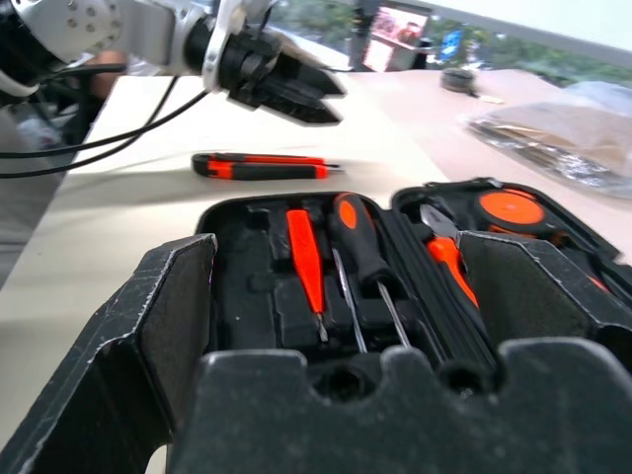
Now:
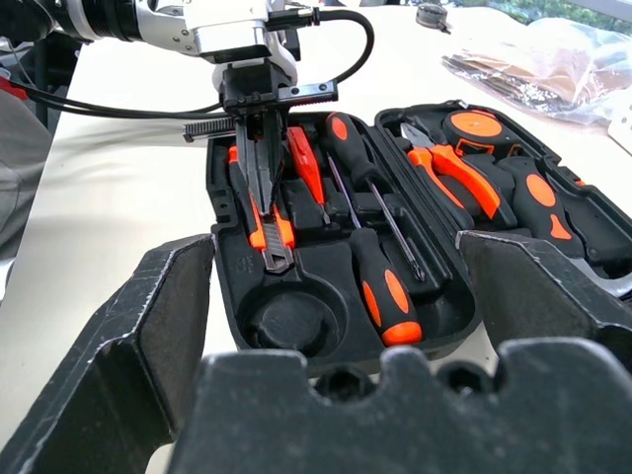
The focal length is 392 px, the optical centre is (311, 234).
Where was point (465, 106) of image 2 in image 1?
[497, 184]
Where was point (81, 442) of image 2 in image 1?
on the gripper
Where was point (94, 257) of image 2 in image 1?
[42, 374]
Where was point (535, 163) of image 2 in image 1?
[588, 259]
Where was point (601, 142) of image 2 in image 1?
out of view
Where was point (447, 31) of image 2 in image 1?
[475, 95]
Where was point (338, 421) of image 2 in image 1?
on the gripper
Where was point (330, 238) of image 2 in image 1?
[326, 358]
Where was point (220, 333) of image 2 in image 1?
out of view
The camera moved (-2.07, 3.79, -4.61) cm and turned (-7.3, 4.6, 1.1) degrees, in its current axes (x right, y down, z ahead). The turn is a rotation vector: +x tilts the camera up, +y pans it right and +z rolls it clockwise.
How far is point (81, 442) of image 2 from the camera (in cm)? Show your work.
In image 1: it moves with the camera, so can't triangulate
Estimated depth ≈ 5.2 cm
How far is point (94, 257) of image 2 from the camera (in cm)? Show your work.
In image 1: (42, 374)
Lens distortion: small
With the camera's turn undone = (42, 374) rotated by (7.3, -4.6, -1.1) degrees = (7, 332)
Parallax in x = 7 - 94 = -87 px
Pixels from centre = 7 - 311 = -304 px
Depth = (focal length * move right - pixels from centre * move ahead) / parallax = (392 * (-2.07) - (-304) * (-4.61)) / (-87) = (-811.44 - 1401.44) / (-87) = -2212.88 / (-87) = 25.4 cm
